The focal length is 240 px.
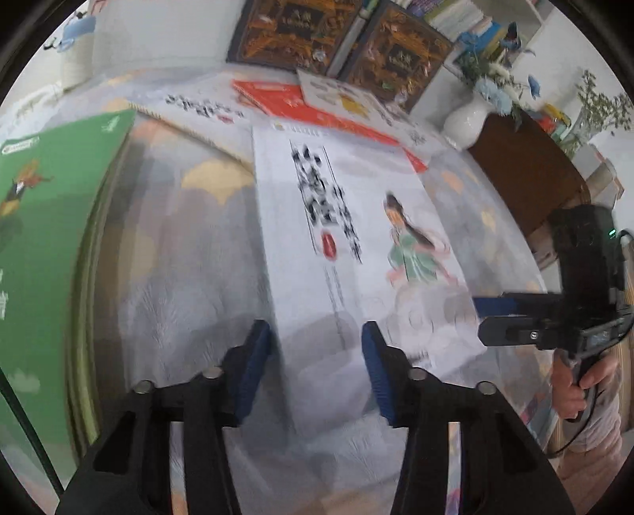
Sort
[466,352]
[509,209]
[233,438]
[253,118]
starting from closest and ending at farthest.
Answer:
[233,438] → [466,352] → [253,118] → [509,209]

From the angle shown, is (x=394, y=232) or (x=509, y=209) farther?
(x=509, y=209)

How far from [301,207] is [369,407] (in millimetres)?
132

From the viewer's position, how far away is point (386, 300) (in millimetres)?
155

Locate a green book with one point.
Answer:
[48, 254]

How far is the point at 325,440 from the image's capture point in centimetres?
10.2

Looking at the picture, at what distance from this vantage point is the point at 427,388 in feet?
0.234

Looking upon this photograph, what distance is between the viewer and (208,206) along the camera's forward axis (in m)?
0.144

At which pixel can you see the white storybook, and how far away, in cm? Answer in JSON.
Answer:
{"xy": [357, 254], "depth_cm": 16.1}

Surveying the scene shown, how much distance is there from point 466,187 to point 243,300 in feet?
1.318

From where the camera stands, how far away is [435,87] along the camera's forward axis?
442 mm

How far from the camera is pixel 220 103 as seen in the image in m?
0.198

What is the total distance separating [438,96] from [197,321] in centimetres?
70.6

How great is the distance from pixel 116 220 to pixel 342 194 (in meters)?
0.161

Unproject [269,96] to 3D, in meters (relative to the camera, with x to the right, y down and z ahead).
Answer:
(-0.052, -0.193, 0.228)

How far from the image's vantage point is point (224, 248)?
13.4cm

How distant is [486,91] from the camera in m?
0.344

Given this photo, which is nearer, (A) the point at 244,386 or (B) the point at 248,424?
(A) the point at 244,386

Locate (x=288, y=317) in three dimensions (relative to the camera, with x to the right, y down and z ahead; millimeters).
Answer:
(-14, 28, 126)
